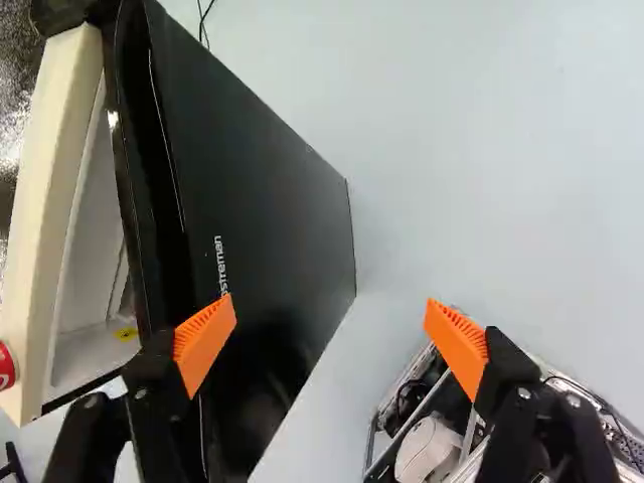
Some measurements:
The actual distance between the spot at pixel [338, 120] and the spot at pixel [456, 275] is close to 728 mm.
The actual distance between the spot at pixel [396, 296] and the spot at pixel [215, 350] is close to 824 mm.
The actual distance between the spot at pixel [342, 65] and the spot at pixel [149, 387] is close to 1117 mm.
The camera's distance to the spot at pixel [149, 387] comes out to 103 mm.
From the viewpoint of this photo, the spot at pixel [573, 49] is 709 mm away.
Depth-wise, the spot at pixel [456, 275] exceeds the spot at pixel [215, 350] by 698 mm.
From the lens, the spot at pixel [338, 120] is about 929 mm away.
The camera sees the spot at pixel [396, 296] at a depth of 905 mm.
